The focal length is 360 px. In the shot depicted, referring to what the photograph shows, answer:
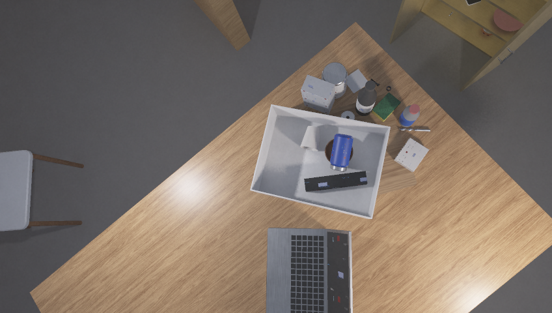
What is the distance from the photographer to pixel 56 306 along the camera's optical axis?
4.433ft

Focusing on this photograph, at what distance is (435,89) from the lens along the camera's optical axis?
217.7 cm

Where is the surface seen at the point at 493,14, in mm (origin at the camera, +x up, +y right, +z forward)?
(783, 1205, 1991)

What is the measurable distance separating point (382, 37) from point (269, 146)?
1.39 m

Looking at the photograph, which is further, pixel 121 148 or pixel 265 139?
pixel 121 148

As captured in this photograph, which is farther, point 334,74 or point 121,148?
point 121,148

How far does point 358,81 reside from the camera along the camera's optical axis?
1.32 meters

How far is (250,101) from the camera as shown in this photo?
2345 millimetres

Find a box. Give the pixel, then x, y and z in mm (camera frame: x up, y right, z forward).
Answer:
(411, 154), at (6, 460, 1220)

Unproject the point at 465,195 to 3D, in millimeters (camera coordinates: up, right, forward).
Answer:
(-131, 632, 1199)

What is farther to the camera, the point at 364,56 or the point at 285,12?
the point at 285,12

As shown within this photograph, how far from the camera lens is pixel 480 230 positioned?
117.4 cm

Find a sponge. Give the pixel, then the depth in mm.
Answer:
(386, 107), 1253 mm

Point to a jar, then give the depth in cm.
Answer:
(341, 152), 117.9 cm

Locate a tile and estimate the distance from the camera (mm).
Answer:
(356,81), 1318 mm

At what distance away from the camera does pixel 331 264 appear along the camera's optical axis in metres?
1.17

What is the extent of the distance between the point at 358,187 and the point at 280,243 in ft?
1.10

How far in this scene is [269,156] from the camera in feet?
4.33

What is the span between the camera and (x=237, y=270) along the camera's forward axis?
4.173 ft

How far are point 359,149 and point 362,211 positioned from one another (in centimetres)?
21.6

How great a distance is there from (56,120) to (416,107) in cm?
244.7
